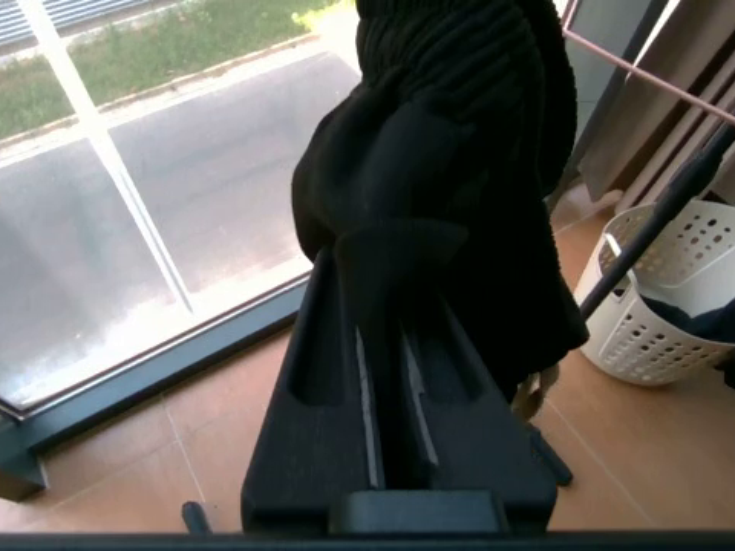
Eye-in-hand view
Query: Please tell me the depth of the point at 699,37 as seen from the camera. I need it in cm.
Result: about 108.9 cm
Query: Find the distance between the point at 228,195 and the camera. I need it in cm.
Result: about 103.5 cm
Query: Next, the distance between the point at 228,195 and the point at 625,94. I need it in cm.
Result: about 101.8 cm
Query: Camera distance of the point at 628,225 in cm?
Result: about 121.8 cm
Query: Tell me how far into the scene the point at 109,400 sits, measured from the camera. I need it in cm.
Result: about 117.7 cm
Query: How far off is the point at 218,322 from whoever took this picture in cm?
Result: about 131.5 cm
